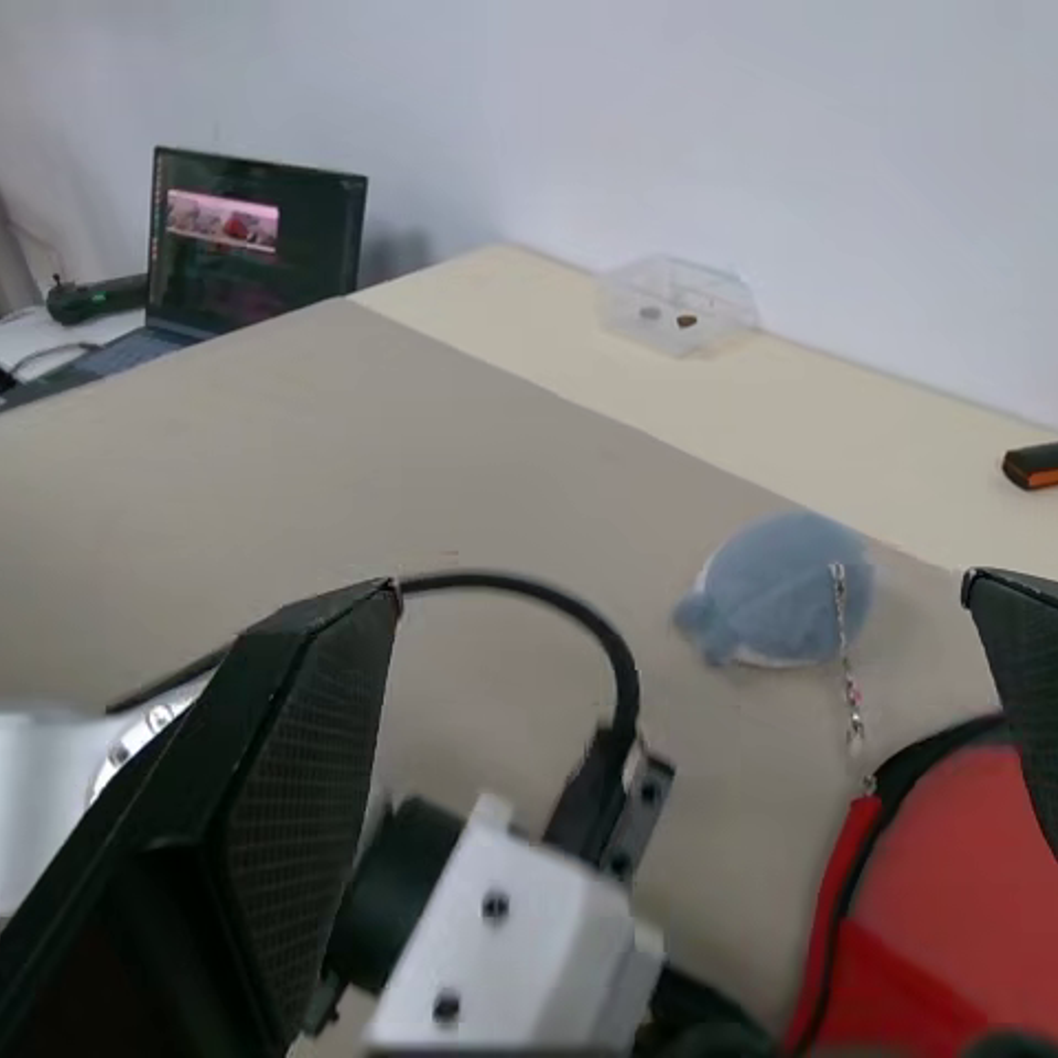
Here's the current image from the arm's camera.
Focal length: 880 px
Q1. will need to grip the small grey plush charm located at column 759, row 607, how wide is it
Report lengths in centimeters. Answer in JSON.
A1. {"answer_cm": 9.6}

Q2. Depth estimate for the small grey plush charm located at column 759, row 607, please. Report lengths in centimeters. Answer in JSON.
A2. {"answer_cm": 46.2}

